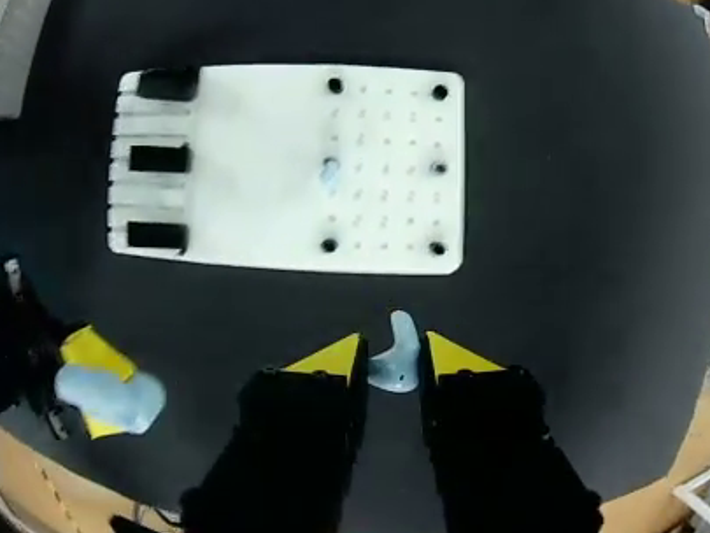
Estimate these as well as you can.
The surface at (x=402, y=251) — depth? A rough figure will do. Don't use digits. Twenty-eight centimetres.
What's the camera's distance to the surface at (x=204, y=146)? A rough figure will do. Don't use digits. Twenty-six centimetres.
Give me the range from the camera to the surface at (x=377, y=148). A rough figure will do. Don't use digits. Twenty-six centimetres.
